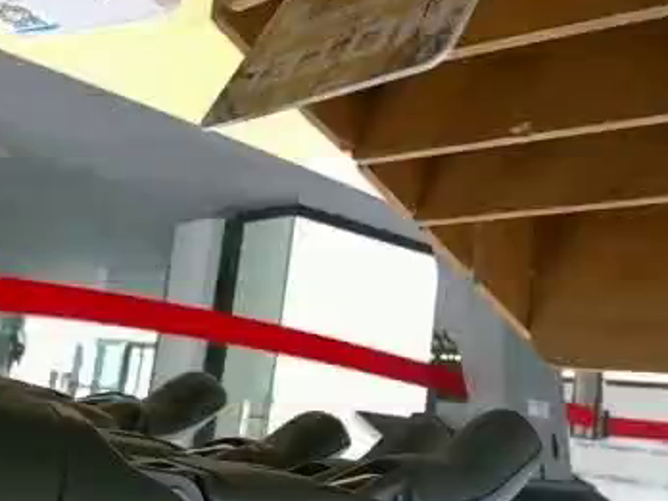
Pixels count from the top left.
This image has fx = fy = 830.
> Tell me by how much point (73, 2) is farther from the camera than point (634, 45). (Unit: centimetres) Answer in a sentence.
Measured from the camera, point (73, 2) sits behind point (634, 45) by 14.0 cm.
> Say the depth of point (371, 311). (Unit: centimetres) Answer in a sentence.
Point (371, 311) has a depth from the camera of 376.7 cm.
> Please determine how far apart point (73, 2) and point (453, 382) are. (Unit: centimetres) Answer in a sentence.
Between point (73, 2) and point (453, 382), the distance is 136.4 cm.
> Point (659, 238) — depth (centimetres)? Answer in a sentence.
Measured from the camera, point (659, 238) is 22.7 cm away.
